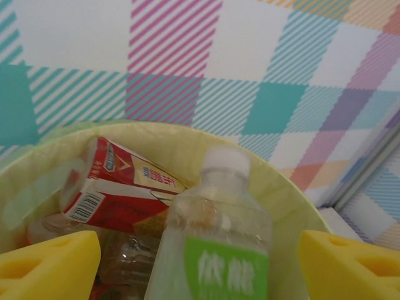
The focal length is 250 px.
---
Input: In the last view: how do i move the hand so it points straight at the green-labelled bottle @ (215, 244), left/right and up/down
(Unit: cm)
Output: right 1.0 centimeters, down 3.0 centimeters
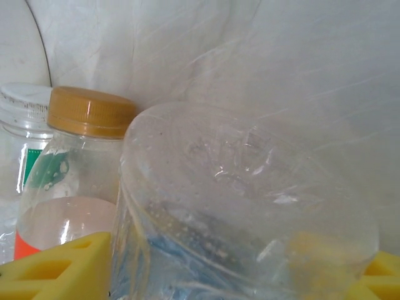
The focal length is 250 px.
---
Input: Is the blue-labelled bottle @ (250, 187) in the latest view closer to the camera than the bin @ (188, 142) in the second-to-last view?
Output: yes
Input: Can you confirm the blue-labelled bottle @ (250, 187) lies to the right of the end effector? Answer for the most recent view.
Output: yes
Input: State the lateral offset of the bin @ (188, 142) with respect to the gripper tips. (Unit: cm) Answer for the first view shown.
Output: left 1.0 centimeters
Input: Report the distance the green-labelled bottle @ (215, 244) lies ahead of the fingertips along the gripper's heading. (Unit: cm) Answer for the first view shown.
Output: 2.8 centimeters
